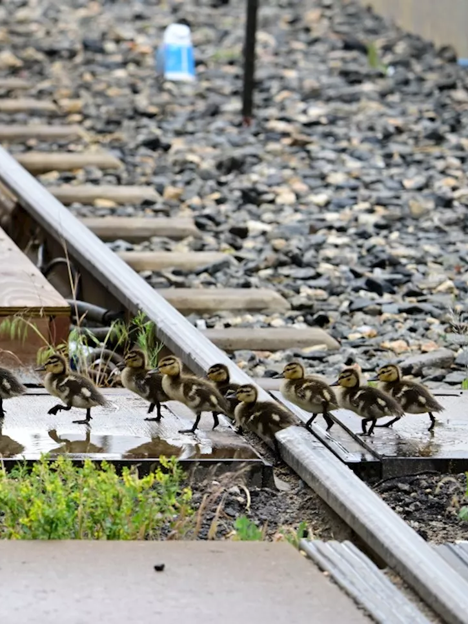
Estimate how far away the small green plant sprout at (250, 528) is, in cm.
1021.9
